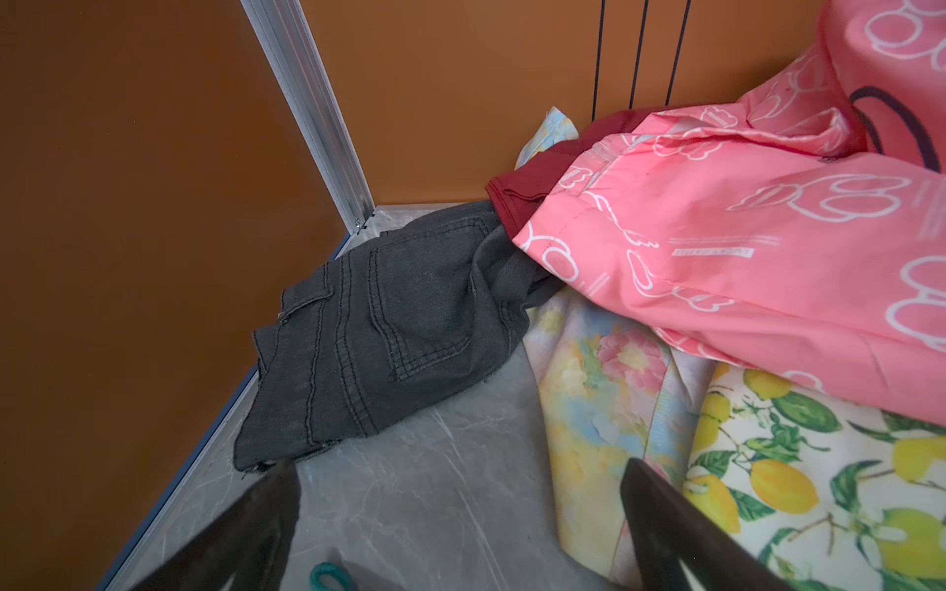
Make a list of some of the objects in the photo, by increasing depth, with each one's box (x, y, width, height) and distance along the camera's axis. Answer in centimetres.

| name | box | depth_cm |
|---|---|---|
| pastel floral fabric | [523, 288, 174, 298] | 21.1 |
| black denim jeans | [234, 201, 328, 269] | 26.8 |
| dark red cloth | [485, 107, 180, 131] | 28.5 |
| pastel floral fabric | [515, 106, 64, 63] | 33.5 |

